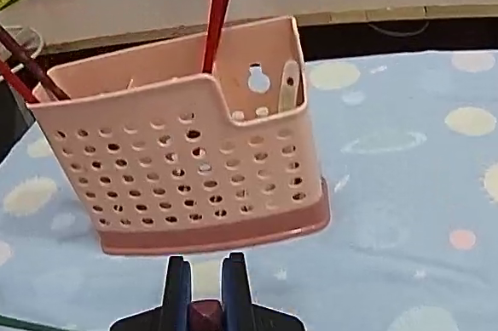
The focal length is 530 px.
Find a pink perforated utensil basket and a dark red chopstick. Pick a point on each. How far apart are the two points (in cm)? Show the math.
Pink perforated utensil basket: at (173, 157), depth ≈ 35.6 cm
Dark red chopstick: at (2, 69), depth ≈ 33.0 cm
Offset across the image ≈ 12.7 cm
Depth offset = 35.6 - 33.0 = 2.6 cm
Straight-line distance = sqrt(offset across the image^2 + depth offset^2) = sqrt(12.7^2 + 2.6^2) = 13.0 cm
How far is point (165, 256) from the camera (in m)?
0.408
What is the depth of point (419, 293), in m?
0.312
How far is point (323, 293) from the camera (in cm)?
33.5
